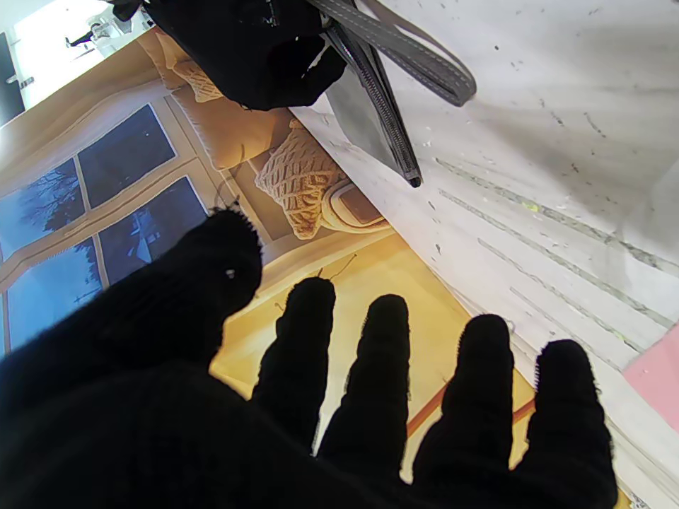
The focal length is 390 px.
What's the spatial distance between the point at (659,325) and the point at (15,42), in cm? 544.4 centimetres
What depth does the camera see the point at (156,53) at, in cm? 102.1 centimetres
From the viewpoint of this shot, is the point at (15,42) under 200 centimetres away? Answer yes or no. no
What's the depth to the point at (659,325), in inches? 8.3 inches
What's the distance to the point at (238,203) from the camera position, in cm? 72.0 centimetres
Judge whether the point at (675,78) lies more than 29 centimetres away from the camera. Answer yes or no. no
